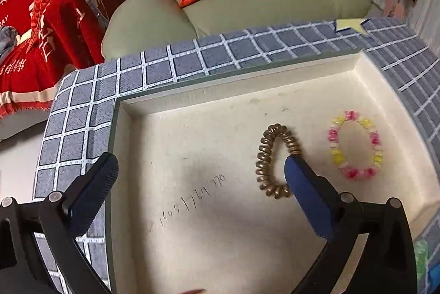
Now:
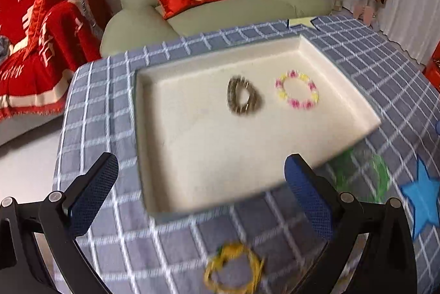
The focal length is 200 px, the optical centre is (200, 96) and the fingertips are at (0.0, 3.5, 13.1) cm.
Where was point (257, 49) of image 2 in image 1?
[304, 69]
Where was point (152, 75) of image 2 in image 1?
[145, 105]
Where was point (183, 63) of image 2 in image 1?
[194, 88]
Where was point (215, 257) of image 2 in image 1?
out of view
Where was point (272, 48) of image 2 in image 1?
[324, 68]
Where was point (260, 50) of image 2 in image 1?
[307, 71]
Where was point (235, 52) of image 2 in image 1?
[273, 73]
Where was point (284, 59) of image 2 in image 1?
[338, 85]
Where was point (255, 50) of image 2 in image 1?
[301, 71]
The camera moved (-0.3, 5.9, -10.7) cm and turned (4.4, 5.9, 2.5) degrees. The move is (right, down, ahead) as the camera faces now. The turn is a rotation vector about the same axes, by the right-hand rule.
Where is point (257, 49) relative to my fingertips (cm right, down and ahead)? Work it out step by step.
In image 1: (304, 69)
Lens distortion: large, but it mostly cancels out here
With the camera's turn undone = (304, 69) rotated by (-4.4, -5.9, -2.5) degrees = (278, 82)
Parallax in y = 82 - 49 = 33 px
Pixels from centre = 82 - 96 = -14 px
Depth = (focal length × move down - pixels from centre × move ahead) / parallax = (200 × 5.9 - (-14) × (-10.7)) / 33 = (1180 - 149.8) / 33 = 1030.2 / 33 = 31.2 cm
Right of the camera ≈ 9.3 cm
Down from the camera ≈ -7.9 cm
From the fingertips = (right, down, depth) - fingertips = (9.3, -7.9, 31.2) - (0.0, 3.5, 13.1) = (9.3, -11.4, 18.1) cm
Is that point where the fingertips would close? no
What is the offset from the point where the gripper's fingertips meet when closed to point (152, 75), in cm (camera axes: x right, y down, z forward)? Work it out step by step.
In image 1: (145, 105)
Lens distortion: small
With the camera's turn undone = (145, 105) rotated by (-4.4, -5.9, -2.5) degrees = (122, 124)
Parallax in y = 124 - 75 = 49 px
Pixels from centre = 124 - 96 = 28 px
Depth = (focal length × move down - pixels from centre × move ahead) / parallax = (200 × 5.9 - 28 × (-10.7)) / 49 = (1180 - (-299.6)) / 49 = 1479.6 / 49 = 30.2 cm
Right of the camera ≈ -7.5 cm
Down from the camera ≈ -3.3 cm
From the fingertips = (right, down, depth) - fingertips = (-7.5, -3.3, 30.2) - (0.0, 3.5, 13.1) = (-7.5, -6.8, 17.1) cm
Is that point where the fingertips would close? no
